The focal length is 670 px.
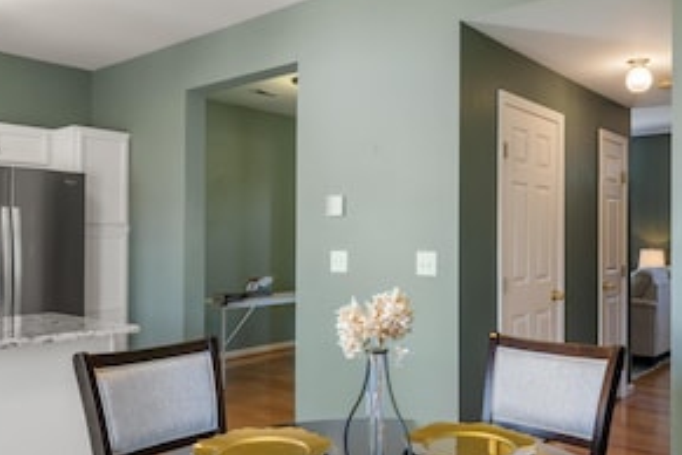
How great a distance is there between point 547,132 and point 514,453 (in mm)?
3073

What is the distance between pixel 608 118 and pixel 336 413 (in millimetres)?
3181

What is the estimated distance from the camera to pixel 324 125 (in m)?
3.86

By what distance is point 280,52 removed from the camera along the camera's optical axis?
13.5 feet

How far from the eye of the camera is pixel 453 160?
3304mm

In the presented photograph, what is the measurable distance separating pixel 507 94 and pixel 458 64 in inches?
21.6

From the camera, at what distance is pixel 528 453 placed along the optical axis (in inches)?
57.5

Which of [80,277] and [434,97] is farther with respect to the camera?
[80,277]

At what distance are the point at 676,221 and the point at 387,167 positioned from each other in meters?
1.49

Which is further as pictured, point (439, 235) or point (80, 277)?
point (80, 277)

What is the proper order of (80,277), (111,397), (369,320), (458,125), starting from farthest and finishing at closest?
(80,277) → (458,125) → (111,397) → (369,320)

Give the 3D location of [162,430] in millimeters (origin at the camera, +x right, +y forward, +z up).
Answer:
(-488, 1861, -565)

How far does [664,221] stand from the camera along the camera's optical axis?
27.4ft

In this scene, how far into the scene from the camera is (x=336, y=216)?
12.5 feet

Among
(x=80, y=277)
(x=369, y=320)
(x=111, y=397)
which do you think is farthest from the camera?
(x=80, y=277)

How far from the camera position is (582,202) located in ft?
15.4

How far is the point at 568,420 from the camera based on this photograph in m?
1.81

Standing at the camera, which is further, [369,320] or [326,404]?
[326,404]

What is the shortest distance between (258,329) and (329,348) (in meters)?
3.49

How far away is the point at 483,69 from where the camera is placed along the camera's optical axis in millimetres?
3491

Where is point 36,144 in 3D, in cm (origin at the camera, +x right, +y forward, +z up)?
(-218, 497, 59)

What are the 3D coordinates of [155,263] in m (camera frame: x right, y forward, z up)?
(-1.37, 5.06, -0.28)

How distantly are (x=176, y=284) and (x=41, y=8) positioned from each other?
197 centimetres
